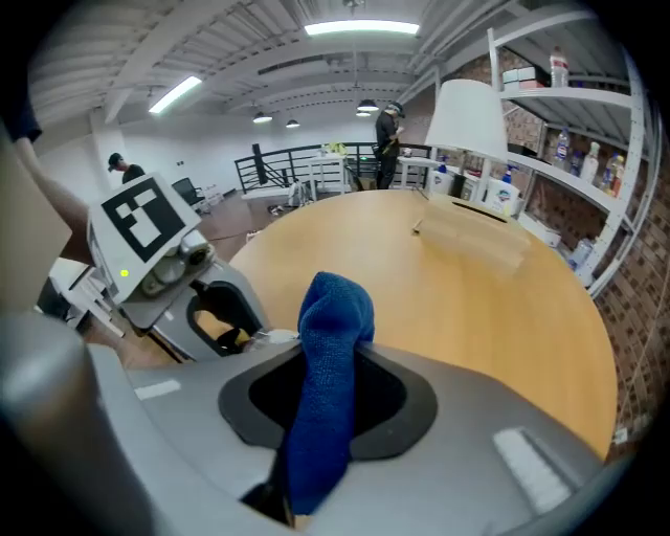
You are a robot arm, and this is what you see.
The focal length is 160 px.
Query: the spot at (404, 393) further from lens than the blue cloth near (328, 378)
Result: no
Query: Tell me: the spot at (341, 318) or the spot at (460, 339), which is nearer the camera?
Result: the spot at (341, 318)
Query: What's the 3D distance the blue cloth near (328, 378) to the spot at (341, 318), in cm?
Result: approx. 3.3 centimetres
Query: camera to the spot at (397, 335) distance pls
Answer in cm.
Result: approx. 17.8 centimetres
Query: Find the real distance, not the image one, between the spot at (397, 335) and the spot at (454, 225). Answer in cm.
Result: approx. 25.7 centimetres
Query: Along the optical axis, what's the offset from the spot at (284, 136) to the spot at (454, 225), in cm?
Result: approx. -338.6 centimetres
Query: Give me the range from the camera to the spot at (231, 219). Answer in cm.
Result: approx. 245.0 centimetres
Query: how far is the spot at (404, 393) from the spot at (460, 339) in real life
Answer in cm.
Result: approx. 18.1 centimetres
